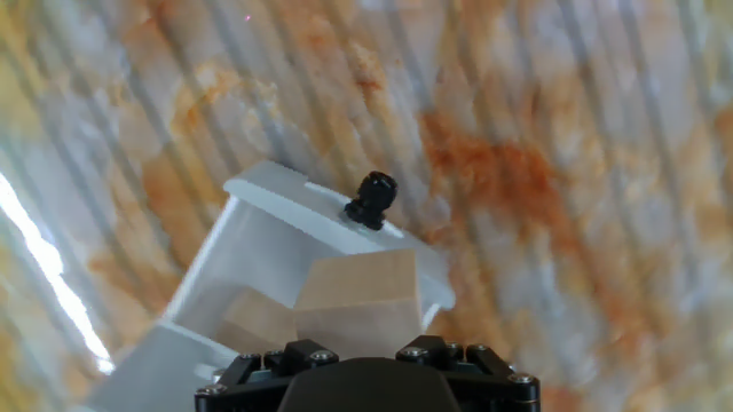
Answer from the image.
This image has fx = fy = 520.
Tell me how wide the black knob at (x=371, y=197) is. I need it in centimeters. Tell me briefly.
The real-world width of the black knob at (x=371, y=197) is close to 2.4cm.

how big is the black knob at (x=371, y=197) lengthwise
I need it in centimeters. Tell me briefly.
Along its longest axis, the black knob at (x=371, y=197) measures 3.6cm.

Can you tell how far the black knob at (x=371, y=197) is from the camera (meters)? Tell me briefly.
The black knob at (x=371, y=197) is at a depth of 0.340m.

